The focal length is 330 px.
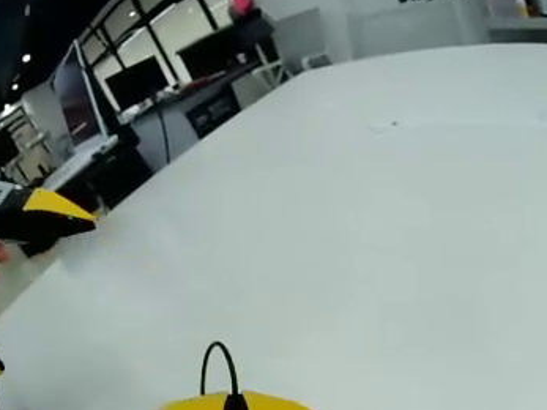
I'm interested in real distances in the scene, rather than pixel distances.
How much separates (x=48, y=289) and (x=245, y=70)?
2.007m

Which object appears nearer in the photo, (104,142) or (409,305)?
(409,305)

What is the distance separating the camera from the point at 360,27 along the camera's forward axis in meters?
1.031

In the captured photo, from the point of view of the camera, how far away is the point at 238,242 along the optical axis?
1.105 feet

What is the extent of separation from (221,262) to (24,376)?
26.5 cm

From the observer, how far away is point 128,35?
358.5cm

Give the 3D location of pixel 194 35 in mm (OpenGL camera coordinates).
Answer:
(-818, 1890, -3283)

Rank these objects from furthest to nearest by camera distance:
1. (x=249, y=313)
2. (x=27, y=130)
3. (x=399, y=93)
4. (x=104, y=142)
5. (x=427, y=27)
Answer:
(x=27, y=130)
(x=427, y=27)
(x=104, y=142)
(x=399, y=93)
(x=249, y=313)

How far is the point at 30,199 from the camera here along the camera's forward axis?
0.166 m

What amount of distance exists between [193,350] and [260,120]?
0.557 meters

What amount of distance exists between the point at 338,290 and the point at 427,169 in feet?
0.579

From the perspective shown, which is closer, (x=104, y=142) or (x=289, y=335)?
(x=289, y=335)

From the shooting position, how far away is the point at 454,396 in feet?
0.449

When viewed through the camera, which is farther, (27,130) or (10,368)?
(27,130)

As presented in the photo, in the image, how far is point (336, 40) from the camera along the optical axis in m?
1.980

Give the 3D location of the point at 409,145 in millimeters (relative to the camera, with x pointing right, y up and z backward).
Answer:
(166, 73, -379)

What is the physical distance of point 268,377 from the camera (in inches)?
7.55

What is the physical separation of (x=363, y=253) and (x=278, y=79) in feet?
7.237

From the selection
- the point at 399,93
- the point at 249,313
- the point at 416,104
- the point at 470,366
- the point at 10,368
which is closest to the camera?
the point at 470,366

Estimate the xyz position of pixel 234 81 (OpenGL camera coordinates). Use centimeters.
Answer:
(-24.4, 81.8, -208.6)

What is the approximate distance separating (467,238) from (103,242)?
0.491 meters

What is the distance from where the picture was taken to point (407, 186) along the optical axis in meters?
0.311

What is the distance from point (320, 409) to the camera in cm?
16.2
